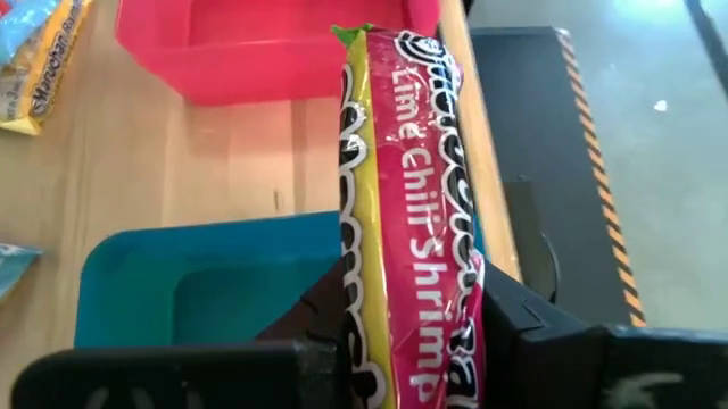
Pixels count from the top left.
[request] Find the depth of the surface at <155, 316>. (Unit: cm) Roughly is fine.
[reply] 21
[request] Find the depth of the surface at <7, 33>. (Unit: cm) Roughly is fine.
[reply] 23
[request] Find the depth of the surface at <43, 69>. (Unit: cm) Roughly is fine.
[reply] 25
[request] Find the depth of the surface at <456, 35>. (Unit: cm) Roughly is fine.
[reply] 28
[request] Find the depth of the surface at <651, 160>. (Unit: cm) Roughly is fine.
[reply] 121
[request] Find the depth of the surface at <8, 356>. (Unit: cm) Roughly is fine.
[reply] 21
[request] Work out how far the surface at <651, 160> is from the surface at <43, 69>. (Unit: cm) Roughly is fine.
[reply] 150
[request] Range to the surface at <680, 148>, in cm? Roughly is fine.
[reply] 123
